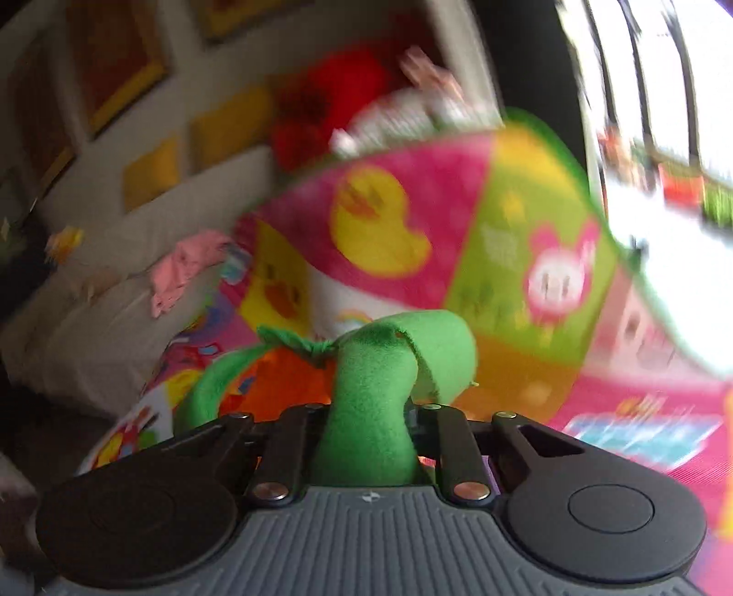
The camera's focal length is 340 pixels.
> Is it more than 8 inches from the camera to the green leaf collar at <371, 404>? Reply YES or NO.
NO.
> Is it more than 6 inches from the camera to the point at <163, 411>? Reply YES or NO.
YES.
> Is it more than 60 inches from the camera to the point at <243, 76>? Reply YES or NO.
NO.
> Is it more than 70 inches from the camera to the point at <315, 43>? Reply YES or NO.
NO.
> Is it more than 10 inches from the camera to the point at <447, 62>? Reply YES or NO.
YES.
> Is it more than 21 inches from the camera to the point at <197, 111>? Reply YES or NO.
YES.
